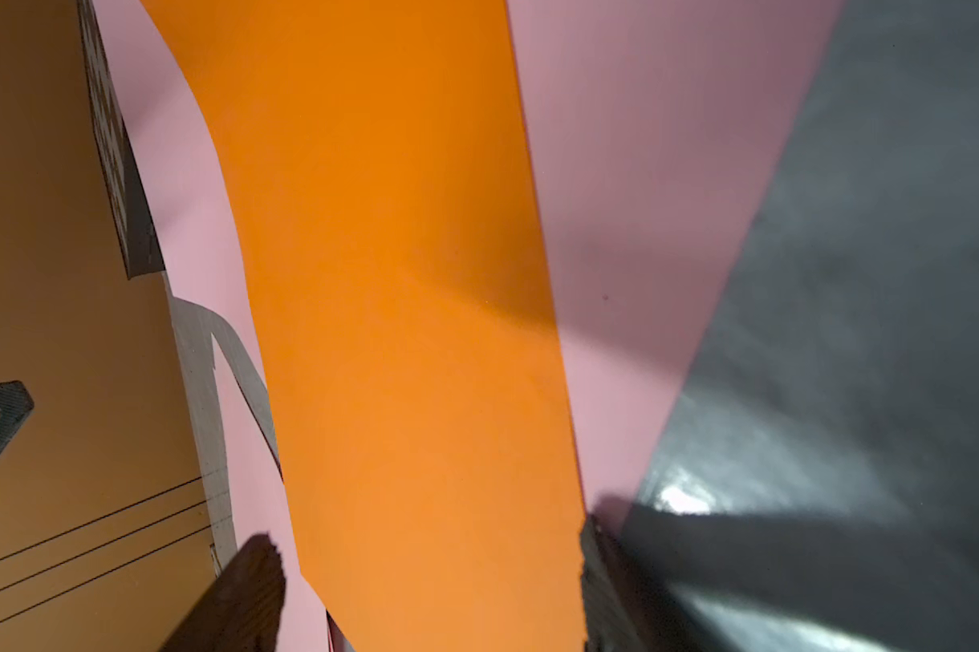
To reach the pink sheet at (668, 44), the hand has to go right.
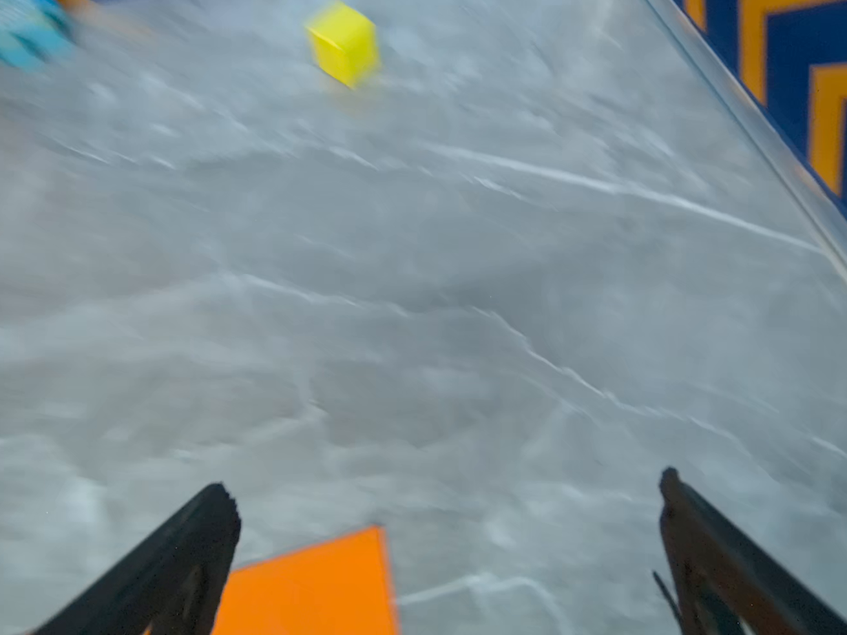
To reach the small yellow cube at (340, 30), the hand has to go left.
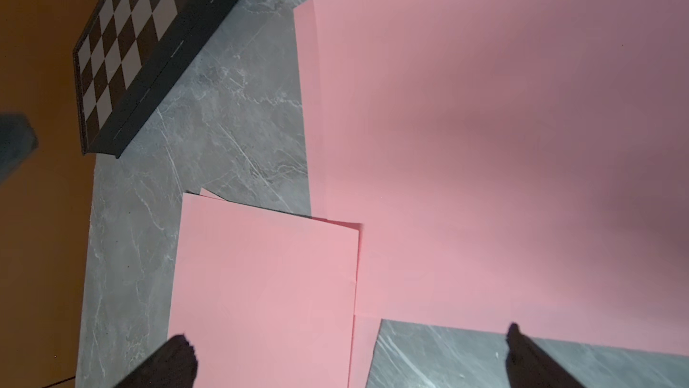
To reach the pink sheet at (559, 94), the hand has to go right.
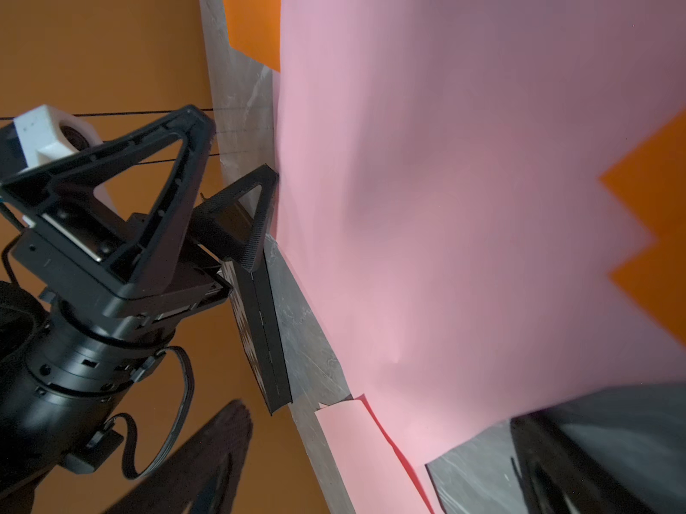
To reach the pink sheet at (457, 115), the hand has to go right.
